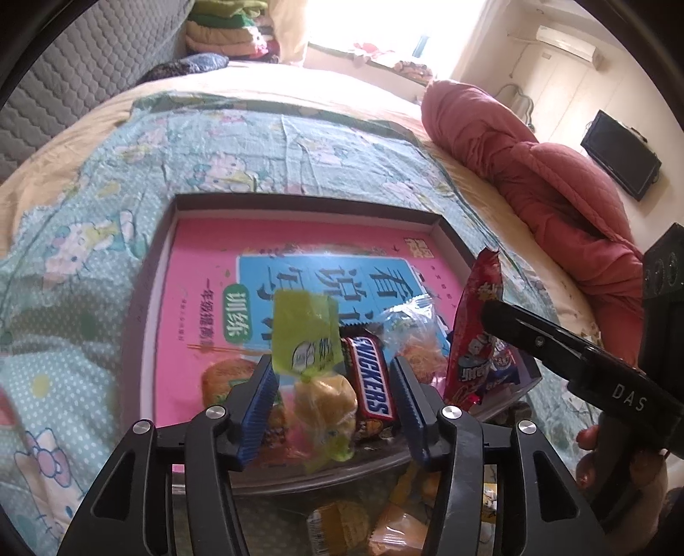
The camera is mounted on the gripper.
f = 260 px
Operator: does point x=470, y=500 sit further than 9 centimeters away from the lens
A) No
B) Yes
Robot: A
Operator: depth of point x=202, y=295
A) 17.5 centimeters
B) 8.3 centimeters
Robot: A
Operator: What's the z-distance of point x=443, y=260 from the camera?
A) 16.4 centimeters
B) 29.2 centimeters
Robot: B
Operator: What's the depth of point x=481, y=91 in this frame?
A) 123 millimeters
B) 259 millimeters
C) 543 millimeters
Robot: C
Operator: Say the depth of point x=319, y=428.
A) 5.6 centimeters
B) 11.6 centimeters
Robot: B
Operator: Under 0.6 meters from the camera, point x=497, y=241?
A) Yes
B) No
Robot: A
